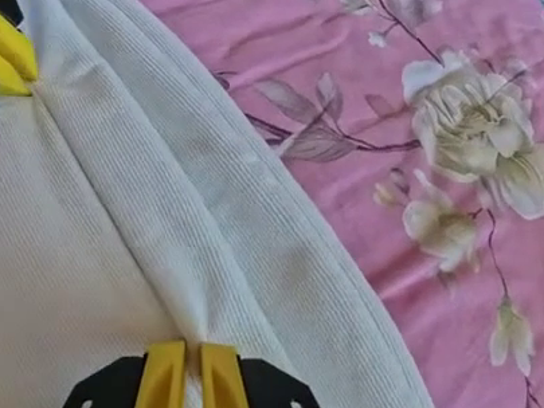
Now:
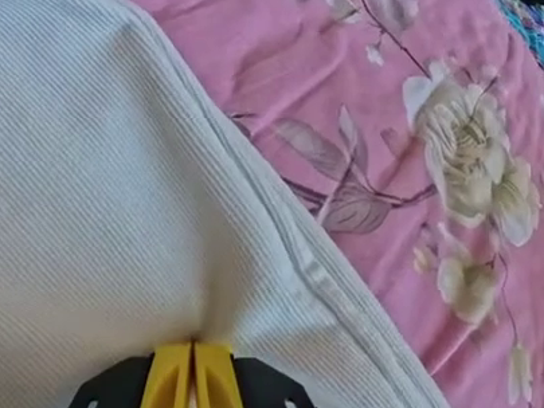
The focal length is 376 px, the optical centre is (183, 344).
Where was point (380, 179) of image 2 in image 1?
[353, 127]
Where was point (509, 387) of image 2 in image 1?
[492, 344]
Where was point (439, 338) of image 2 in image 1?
[395, 265]
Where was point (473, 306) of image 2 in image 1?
[443, 244]
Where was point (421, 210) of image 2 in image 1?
[394, 157]
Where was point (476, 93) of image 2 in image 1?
[498, 82]
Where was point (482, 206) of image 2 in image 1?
[478, 168]
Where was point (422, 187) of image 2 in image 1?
[402, 140]
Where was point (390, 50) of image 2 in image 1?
[398, 37]
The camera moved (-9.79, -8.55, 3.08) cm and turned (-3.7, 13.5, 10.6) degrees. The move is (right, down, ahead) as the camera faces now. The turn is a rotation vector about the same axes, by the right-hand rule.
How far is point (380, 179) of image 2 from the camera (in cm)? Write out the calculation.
In image 1: (353, 127)
Lens distortion: too large to triangulate
Depth: about 22.2 cm
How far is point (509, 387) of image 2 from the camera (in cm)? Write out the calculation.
In image 1: (492, 344)
Lens distortion: too large to triangulate
Depth: about 23.4 cm
